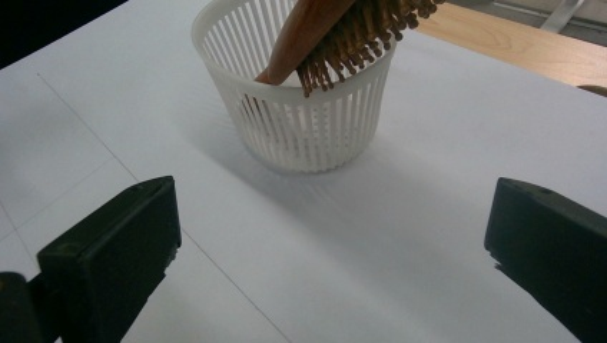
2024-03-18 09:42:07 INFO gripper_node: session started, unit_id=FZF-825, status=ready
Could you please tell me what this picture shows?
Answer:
A brown wooden hairbrush rests in a white slatted plastic basket on a white surface, with two dark gripper fingers at the sides of the view.
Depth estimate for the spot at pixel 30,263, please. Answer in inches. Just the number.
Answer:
9.1
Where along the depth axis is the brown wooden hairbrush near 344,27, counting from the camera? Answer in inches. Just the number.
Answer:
5.5
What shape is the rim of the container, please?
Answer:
The rim of the container is round.
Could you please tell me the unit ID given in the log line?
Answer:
The unit ID in the log line is FZF-825.
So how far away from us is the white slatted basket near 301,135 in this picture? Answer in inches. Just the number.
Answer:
7.9
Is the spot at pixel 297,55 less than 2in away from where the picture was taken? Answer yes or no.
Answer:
no
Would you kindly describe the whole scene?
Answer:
A white surface with a few thin dark lines on it fills most of the view, and a white slatted basket holding a brown brush stands near the top. Two dark gripper fingers reach in from the left and right. Some light wood is visible in the upper right corner, and the upper left corner is black.
